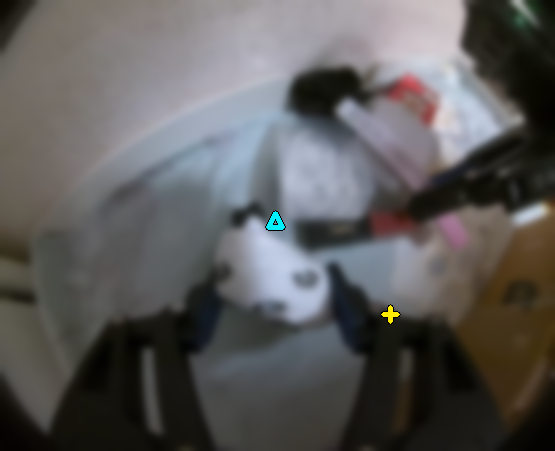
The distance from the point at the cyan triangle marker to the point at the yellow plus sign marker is 4.0 in.
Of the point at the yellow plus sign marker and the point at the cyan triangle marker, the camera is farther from the point at the cyan triangle marker.
